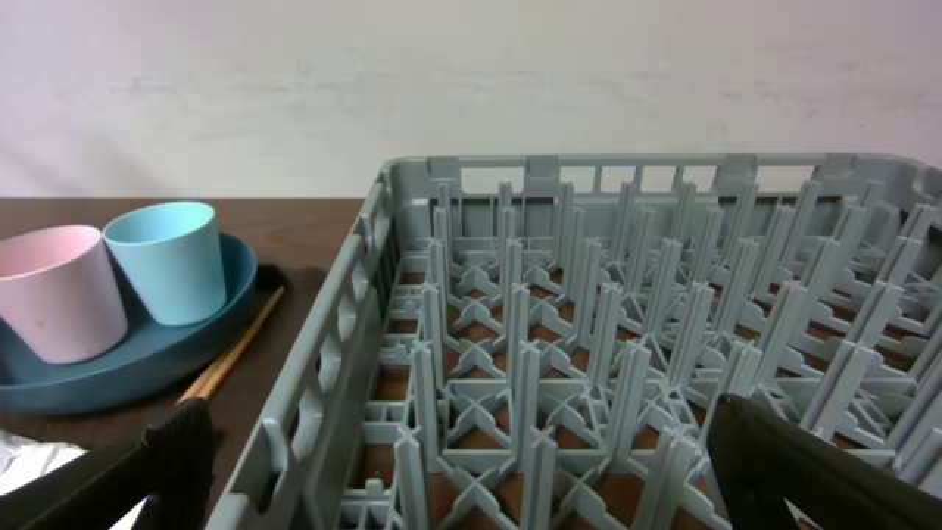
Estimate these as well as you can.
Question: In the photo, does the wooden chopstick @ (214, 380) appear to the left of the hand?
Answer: yes

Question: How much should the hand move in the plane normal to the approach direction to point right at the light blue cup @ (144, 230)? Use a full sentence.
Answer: To line the gripper up with the light blue cup @ (144, 230) in its own frame, it should move 0.258 meters to the left and 0.062 meters down.

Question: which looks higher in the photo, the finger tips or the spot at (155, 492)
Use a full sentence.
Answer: In the photo, the finger tips appear higher than the spot at (155, 492).

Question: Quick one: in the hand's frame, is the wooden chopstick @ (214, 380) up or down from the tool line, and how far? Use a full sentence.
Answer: The TCP, moving up or down in the gripper's frame to center on the wooden chopstick @ (214, 380), needs to go 0.139 meters down.

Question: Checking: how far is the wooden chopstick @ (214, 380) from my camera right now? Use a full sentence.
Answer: The wooden chopstick @ (214, 380) lies at roughly 0.328 meters from the camera.

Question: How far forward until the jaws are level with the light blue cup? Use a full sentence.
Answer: Along the gripper's pointing direction, the light blue cup lies ahead of the fingertips by 0.280 meters.

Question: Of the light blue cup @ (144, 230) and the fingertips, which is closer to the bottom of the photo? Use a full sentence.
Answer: The fingertips are closer to the bottom edge than the light blue cup @ (144, 230).

